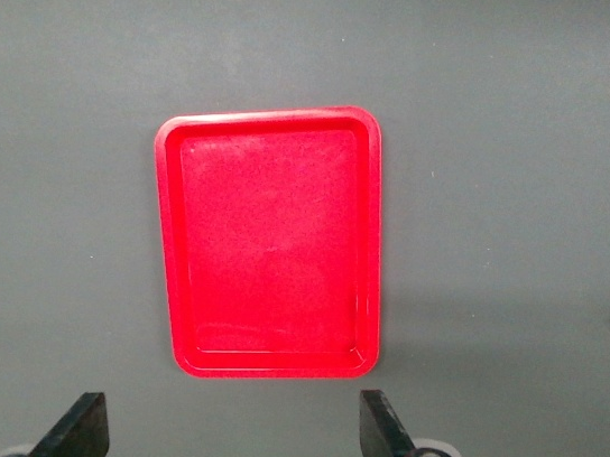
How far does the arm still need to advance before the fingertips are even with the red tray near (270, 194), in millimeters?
393 millimeters

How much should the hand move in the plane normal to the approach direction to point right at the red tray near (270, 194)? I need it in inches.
0.8 inches to the right, then 4.1 inches up

